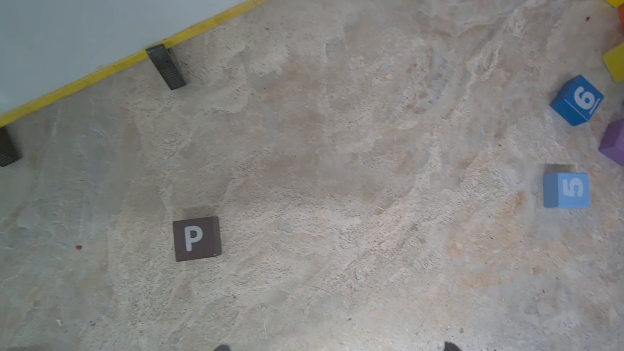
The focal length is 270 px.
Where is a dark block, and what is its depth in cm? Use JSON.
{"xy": [197, 232], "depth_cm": 20.1}
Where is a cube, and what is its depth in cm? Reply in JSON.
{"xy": [577, 101], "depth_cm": 24.0}
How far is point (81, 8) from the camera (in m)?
0.182
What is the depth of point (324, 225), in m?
0.225
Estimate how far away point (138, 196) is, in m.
0.211
